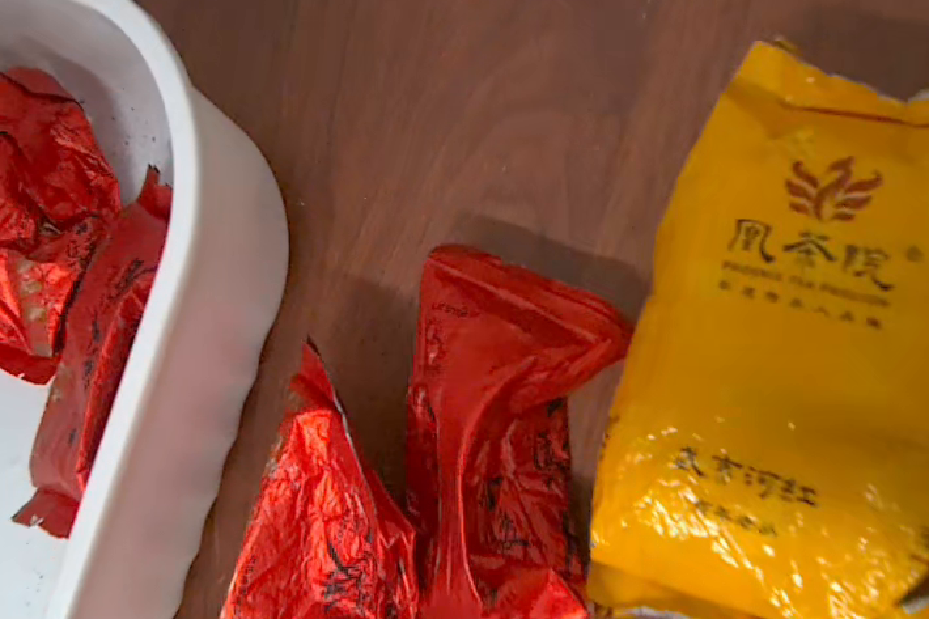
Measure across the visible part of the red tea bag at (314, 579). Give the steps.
Physical size ≈ 4.4 cm
Edges: (240, 552), (416, 617)
Size in the image = √((416 - 240)² + (617 - 552)²) = 188 px
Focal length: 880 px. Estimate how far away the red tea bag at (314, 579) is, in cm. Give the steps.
Distance from the camera = focal length × physical size / size in the image = 880 × 4.4 / 188 = 20.6 cm
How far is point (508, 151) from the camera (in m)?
0.221
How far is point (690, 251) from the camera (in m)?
0.174
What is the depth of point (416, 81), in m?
0.230
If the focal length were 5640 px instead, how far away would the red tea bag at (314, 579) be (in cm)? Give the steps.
Distance from the camera = focal length × physical size / size in the image = 5640 × 4.4 / 188 = 132.0 cm
